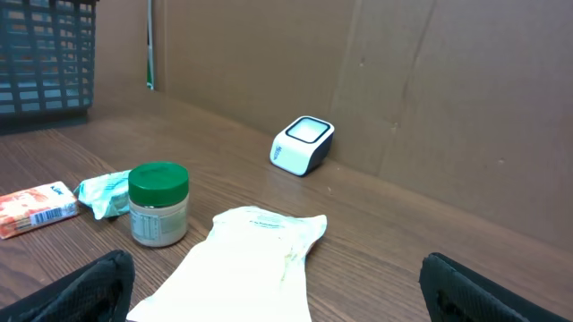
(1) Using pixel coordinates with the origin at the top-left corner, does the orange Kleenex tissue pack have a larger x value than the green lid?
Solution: no
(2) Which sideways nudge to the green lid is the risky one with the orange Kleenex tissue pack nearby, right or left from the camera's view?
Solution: left
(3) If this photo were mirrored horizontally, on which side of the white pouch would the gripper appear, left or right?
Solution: left
